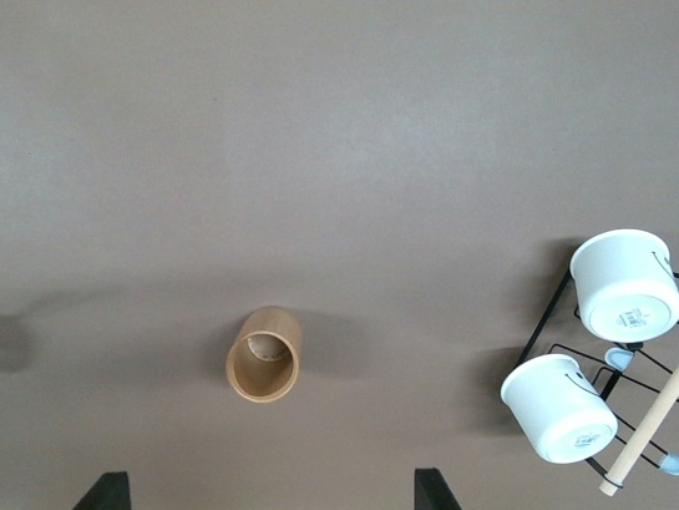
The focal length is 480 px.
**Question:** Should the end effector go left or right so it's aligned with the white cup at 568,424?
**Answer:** right

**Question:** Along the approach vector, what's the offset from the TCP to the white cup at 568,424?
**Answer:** approximately 305 mm

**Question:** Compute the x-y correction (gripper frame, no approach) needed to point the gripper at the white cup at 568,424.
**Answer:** 277 mm to the right, 100 mm down

